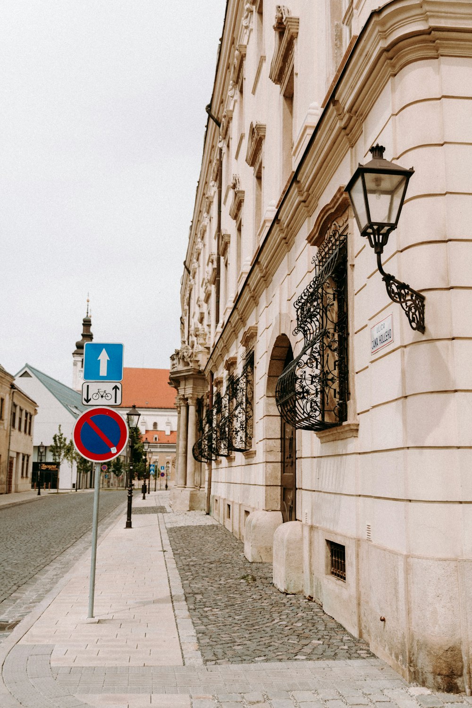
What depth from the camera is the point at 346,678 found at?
5297 mm

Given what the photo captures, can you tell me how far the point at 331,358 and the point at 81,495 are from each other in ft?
147

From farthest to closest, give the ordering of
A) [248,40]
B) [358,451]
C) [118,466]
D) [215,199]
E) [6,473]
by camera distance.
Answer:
[118,466], [6,473], [215,199], [248,40], [358,451]

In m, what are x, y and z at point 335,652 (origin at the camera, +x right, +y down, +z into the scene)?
(0.87, 2.60, 6.06)

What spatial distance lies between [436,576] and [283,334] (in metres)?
6.37

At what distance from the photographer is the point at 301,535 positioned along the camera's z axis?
8.96 meters

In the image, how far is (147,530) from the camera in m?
18.5

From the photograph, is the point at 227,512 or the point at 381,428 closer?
the point at 381,428

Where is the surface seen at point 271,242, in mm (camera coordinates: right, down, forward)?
(587, -1863, 11617)

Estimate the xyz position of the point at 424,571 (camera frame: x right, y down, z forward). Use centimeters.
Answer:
(140, 162, 518)

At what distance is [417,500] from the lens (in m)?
5.36

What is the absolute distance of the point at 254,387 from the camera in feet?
47.4

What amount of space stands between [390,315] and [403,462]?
1.29 m

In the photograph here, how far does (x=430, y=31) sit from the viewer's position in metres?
5.77

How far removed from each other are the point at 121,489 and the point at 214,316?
2020 inches

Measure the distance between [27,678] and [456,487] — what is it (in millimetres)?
3511

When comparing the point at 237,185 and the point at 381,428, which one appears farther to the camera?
the point at 237,185

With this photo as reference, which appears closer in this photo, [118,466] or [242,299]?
[242,299]

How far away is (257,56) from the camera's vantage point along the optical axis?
52.0 ft

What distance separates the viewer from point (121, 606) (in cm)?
804

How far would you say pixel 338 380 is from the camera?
25.5 ft

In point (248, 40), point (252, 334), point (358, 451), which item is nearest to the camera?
point (358, 451)

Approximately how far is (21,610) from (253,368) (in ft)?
24.9
